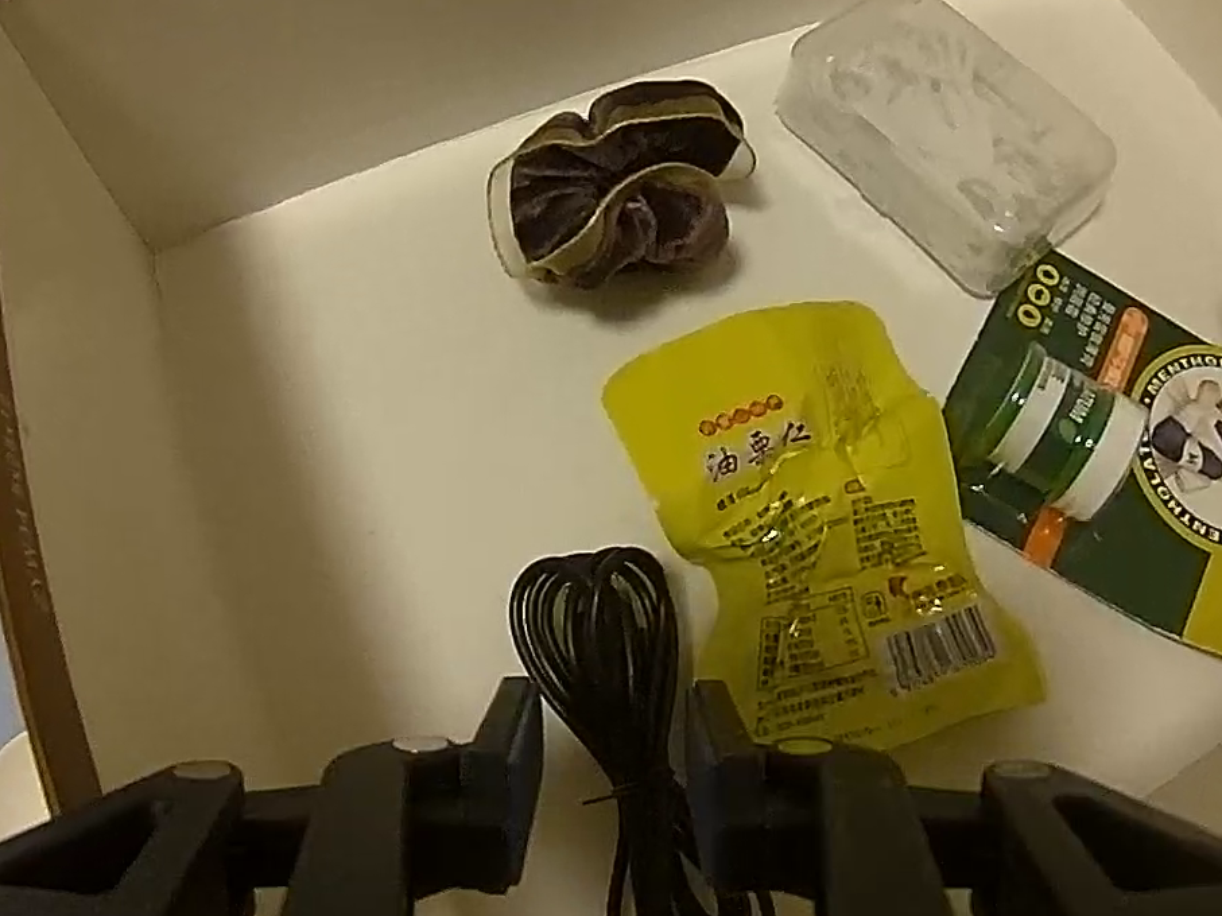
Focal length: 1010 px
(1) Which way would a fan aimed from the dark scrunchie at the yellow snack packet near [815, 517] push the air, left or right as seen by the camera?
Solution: Right
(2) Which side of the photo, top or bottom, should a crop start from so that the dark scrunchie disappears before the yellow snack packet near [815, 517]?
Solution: Top
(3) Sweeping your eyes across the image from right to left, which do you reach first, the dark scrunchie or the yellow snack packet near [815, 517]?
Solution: The yellow snack packet
